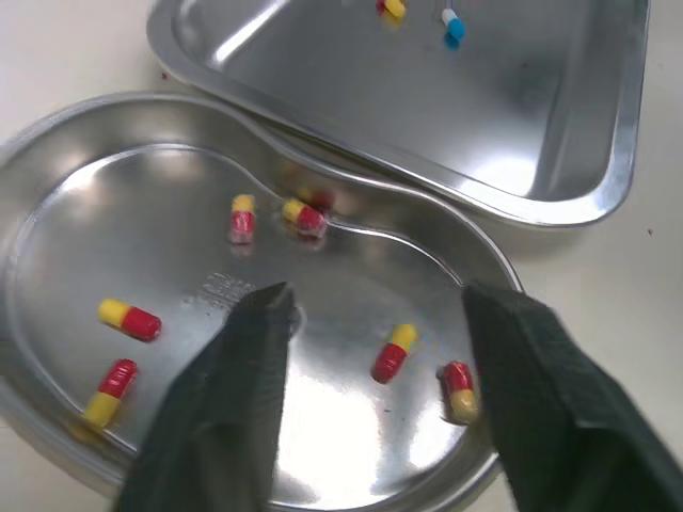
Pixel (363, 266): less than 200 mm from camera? yes
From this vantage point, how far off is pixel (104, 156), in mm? roughly 150 mm
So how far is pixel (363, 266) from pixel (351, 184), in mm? roughly 29 mm
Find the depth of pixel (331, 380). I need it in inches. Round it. roughly 5 in
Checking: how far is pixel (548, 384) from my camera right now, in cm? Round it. roughly 7 cm
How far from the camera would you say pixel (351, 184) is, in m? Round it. roughly 0.15 m
